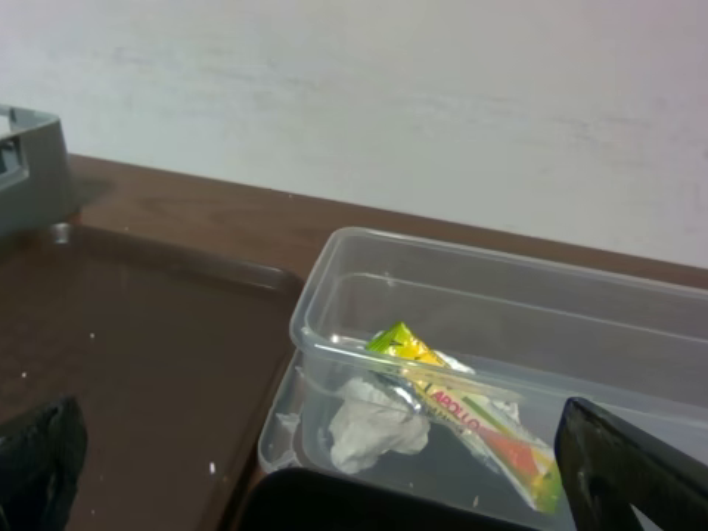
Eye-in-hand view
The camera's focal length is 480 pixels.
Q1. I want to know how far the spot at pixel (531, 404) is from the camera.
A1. Roughly 313 mm

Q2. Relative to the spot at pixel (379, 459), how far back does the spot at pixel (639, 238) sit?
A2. Roughly 323 mm

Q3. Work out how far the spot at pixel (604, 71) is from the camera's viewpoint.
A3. Roughly 518 mm

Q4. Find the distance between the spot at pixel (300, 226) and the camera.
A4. Roughly 553 mm

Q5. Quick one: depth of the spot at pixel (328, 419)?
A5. Roughly 286 mm

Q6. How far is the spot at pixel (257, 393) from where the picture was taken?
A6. Roughly 317 mm

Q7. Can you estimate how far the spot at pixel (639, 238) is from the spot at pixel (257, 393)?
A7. Roughly 501 mm

